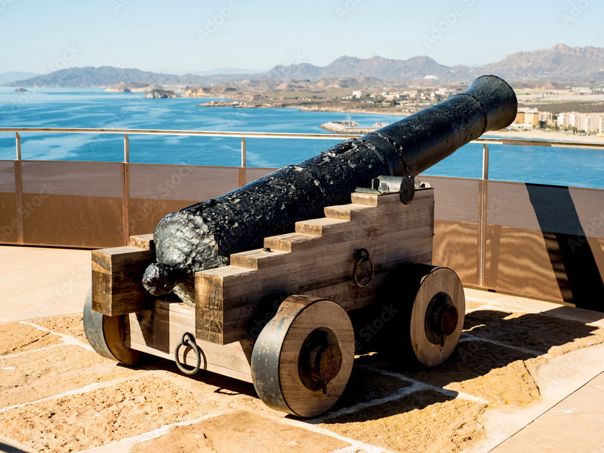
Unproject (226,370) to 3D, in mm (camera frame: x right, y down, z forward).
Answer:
(-418, 793, 3576)

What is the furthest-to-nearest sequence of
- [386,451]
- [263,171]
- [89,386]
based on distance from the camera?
1. [263,171]
2. [89,386]
3. [386,451]

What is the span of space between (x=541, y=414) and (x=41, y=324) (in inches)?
146

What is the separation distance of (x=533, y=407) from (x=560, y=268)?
249cm

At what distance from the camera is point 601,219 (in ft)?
17.9

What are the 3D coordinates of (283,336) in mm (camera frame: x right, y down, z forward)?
(-91, 526, 3122)

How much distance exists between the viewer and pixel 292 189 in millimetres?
3801

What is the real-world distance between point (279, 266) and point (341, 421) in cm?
86

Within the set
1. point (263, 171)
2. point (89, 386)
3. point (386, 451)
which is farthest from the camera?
point (263, 171)

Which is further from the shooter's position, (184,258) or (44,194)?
(44,194)

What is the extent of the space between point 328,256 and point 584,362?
1961 mm

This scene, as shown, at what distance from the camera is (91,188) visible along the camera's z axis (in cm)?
768

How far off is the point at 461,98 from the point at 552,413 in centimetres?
258

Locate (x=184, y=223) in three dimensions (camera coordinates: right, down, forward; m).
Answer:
(-0.62, -0.02, 3.43)

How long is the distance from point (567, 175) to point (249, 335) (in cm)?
7584

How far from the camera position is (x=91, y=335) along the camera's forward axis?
13.3 feet

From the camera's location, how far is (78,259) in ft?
24.1

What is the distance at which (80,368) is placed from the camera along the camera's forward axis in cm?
417

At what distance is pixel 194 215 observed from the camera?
11.2ft

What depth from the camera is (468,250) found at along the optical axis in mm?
6227

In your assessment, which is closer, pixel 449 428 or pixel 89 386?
pixel 449 428

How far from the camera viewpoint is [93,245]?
7.77 m

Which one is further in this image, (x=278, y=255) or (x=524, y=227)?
(x=524, y=227)
